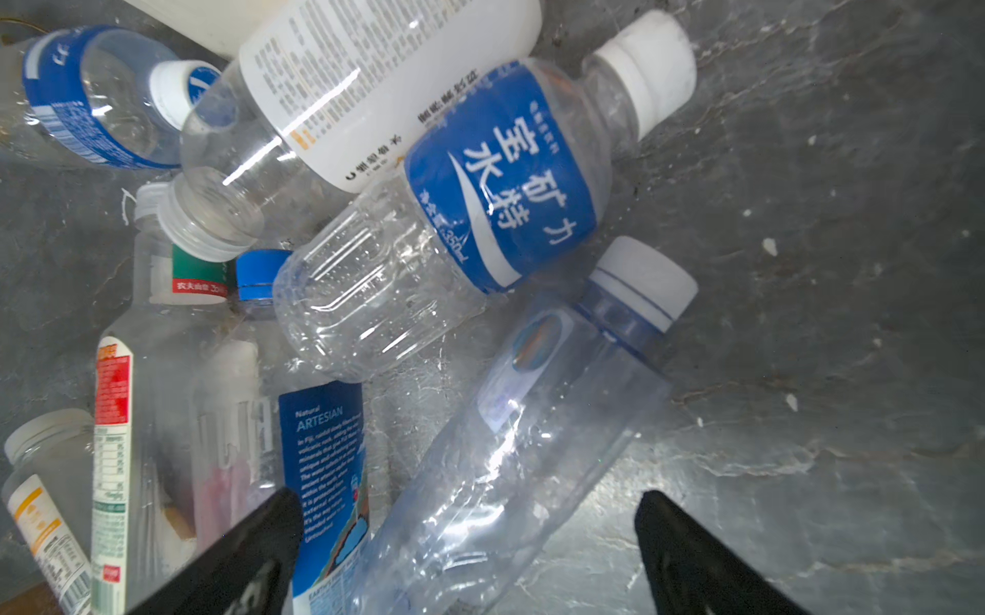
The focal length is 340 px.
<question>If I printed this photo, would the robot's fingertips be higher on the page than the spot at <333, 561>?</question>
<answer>Yes.</answer>
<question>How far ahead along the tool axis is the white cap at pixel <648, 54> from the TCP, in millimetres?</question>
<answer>62 millimetres.</answer>
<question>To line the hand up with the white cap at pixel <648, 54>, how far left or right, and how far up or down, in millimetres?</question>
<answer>Right: 55 millimetres, up: 105 millimetres.</answer>
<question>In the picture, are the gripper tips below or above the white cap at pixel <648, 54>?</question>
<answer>Below.</answer>
